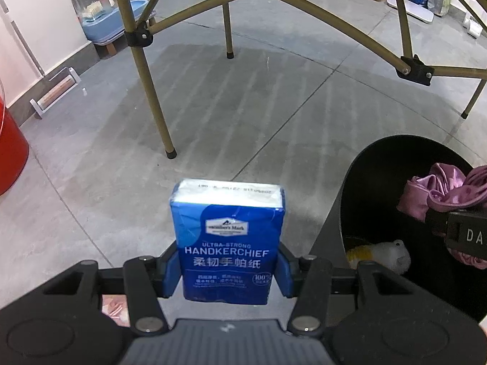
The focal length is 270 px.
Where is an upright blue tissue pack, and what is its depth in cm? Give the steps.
Location: (227, 241)
Opposite edges: (175, 238), (278, 246)
Span in pixels = √((278 - 175)² + (246 - 238)²) = 103 px
Real span ≈ 5.0 cm
Distance from the camera = focal length · real span / span in pixels = 270 · 5.0 / 103 = 13.1 cm
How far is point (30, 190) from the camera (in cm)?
60.7
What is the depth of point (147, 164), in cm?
61.3
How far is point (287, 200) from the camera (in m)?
0.53
